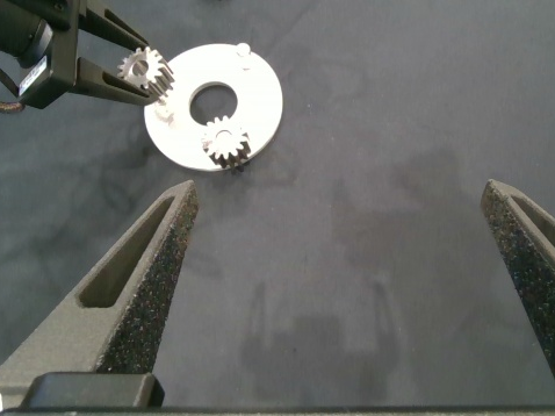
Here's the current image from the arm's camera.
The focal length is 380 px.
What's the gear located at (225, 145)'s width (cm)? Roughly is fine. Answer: 5 centimetres
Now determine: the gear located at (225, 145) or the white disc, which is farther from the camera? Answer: the white disc
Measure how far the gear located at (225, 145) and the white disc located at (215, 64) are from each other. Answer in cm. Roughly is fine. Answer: 11 centimetres
